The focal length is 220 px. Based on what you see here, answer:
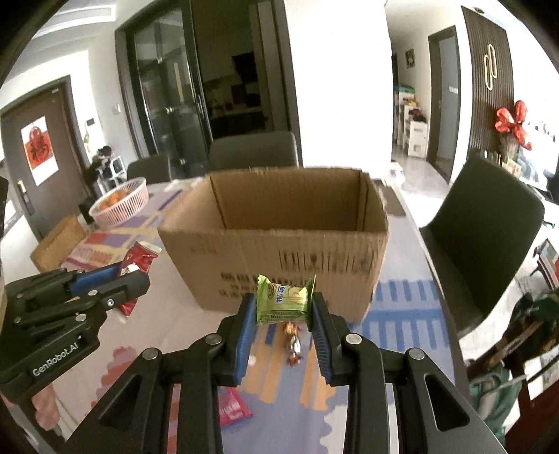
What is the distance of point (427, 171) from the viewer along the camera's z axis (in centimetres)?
238.2

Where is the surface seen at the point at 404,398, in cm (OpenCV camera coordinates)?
(4.2, 5.4, 5.0)

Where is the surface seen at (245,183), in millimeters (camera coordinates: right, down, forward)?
(-55, -84, 306)

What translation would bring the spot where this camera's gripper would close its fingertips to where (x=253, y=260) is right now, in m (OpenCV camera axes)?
(-0.028, -0.018, 0.069)

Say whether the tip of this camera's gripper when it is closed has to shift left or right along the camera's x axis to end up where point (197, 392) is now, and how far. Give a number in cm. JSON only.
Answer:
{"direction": "left", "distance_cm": 2.6}

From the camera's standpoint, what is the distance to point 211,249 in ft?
0.654

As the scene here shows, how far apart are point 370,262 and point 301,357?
143 mm

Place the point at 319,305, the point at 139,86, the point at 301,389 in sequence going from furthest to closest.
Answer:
the point at 139,86, the point at 301,389, the point at 319,305

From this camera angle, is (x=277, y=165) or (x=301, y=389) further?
(x=277, y=165)

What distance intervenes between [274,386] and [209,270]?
0.152m

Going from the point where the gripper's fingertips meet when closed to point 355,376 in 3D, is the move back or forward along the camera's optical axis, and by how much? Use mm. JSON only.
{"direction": "back", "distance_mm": 72}

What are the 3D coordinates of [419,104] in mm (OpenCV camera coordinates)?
(2264, -2253, 2513)

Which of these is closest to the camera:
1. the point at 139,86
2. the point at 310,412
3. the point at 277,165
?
the point at 310,412

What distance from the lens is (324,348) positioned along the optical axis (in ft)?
0.249

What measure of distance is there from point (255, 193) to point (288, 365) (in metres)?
0.240

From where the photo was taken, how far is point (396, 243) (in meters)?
0.359

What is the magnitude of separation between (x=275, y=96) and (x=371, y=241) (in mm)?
1509

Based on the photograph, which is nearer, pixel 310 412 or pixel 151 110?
pixel 310 412

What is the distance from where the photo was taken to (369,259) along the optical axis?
17.1 centimetres

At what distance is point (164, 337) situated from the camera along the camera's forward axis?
261 millimetres

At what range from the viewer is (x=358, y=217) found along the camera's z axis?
0.302m

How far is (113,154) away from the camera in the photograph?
158.8 cm

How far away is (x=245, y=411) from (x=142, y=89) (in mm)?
2238

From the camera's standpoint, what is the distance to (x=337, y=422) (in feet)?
0.528

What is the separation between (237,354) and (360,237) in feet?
0.412

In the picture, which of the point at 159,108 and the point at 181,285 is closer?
the point at 181,285

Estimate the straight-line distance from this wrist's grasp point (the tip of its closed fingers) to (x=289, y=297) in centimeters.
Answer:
2.1
